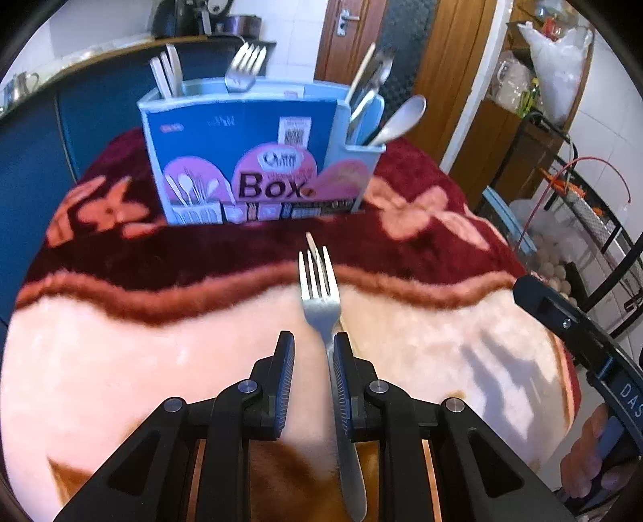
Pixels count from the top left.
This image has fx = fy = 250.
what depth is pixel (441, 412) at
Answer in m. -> 0.064 m
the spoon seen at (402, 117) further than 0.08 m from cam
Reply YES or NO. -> YES
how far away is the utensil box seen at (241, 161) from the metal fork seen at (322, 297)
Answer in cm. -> 10.6 cm
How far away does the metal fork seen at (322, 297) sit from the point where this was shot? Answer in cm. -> 15.6 cm
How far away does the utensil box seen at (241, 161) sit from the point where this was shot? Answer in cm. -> 14.9 cm
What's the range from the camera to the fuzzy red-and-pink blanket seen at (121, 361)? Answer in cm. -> 11.0 cm
